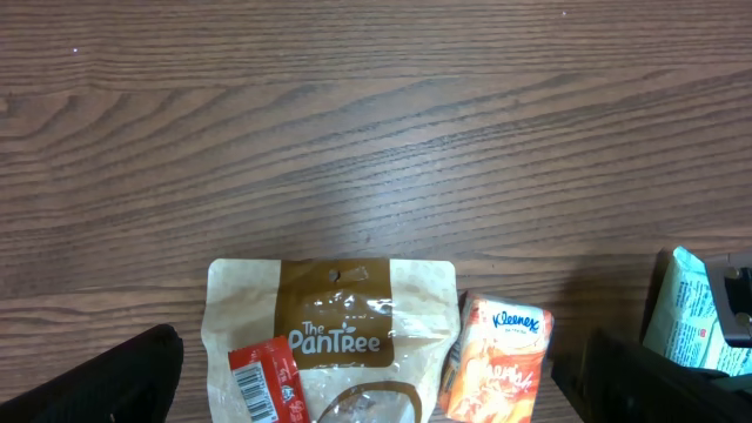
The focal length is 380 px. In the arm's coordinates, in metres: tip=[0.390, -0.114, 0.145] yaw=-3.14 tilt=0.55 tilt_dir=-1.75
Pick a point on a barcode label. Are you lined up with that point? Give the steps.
Barcode label: at (254, 393)
Going straight down, the gripper lands at: (351, 285)
Gap right in the image ≈ -0.052 m
Gap up in the image ≈ -0.054 m
Image right, in the arm's axes = (cos(yaw), sin(yaw)) = (cos(-3.14), sin(-3.14)) = (-1.000, -0.002)
Image up, in the arm's axes = (-sin(yaw), cos(yaw)) = (0.002, -1.000)
Move = gap right × image right + gap up × image up = -0.052 × (-1.000, -0.002) + (-0.054) × (0.002, -1.000) = (0.052, 0.054) m
New position = tip + move = (0.390, -0.114) + (0.052, 0.054) = (0.442, -0.060) m
Distance to move = √(0.052² + 0.054²) = 0.075 m
Lined up (within 0.02 m)? 0.075 ≥ 0.02, so no
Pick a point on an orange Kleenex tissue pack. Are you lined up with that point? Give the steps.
Orange Kleenex tissue pack: at (497, 360)
Going straight down, the gripper lands at: (351, 285)
Gap right in the image ≈ 0.085 m
Gap up in the image ≈ -0.041 m
Image right, in the arm's axes = (cos(yaw), sin(yaw)) = (cos(-3.14), sin(-3.14)) = (-1.000, -0.002)
Image up, in the arm's axes = (-sin(yaw), cos(yaw)) = (0.002, -1.000)
Move = gap right × image right + gap up × image up = 0.085 × (-1.000, -0.002) + (-0.041) × (0.002, -1.000) = (-0.085, 0.041) m
New position = tip + move = (0.390, -0.114) + (-0.085, 0.041) = (0.305, -0.073) m
Distance to move = √((-0.085)² + 0.041²) = 0.094 m
Lined up (within 0.02 m)? 0.094 ≥ 0.02, so no
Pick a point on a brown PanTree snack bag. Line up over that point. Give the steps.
Brown PanTree snack bag: at (333, 327)
Going straight down, the gripper lands at: (351, 285)
Gap right in the image ≈ -0.011 m
Gap up in the image ≈ -0.023 m
Image right, in the arm's axes = (cos(yaw), sin(yaw)) = (cos(-3.14), sin(-3.14)) = (-1.000, -0.002)
Image up, in the arm's axes = (-sin(yaw), cos(yaw)) = (0.002, -1.000)
Move = gap right × image right + gap up × image up = -0.011 × (-1.000, -0.002) + (-0.023) × (0.002, -1.000) = (0.011, 0.023) m
New position = tip + move = (0.390, -0.114) + (0.011, 0.023) = (0.401, -0.091) m
Distance to move = √(0.011² + 0.023²) = 0.025 m
Lined up already (within 0.02 m)? 0.025 ≥ 0.02, so no
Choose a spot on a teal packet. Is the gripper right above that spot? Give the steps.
Teal packet: at (689, 316)
Going straight down, the gripper lands at: (351, 285)
Gap right in the image ≈ 0.217 m
Gap up in the image ≈ -0.019 m
Image right, in the arm's axes = (cos(yaw), sin(yaw)) = (cos(-3.14), sin(-3.14)) = (-1.000, -0.002)
Image up, in the arm's axes = (-sin(yaw), cos(yaw)) = (0.002, -1.000)
Move = gap right × image right + gap up × image up = 0.217 × (-1.000, -0.002) + (-0.019) × (0.002, -1.000) = (-0.217, 0.019) m
New position = tip + move = (0.390, -0.114) + (-0.217, 0.019) = (0.173, -0.095) m
Distance to move = √((-0.217)² + 0.019²) = 0.218 m
Lined up (within 0.02 m)? 0.218 ≥ 0.02, so no
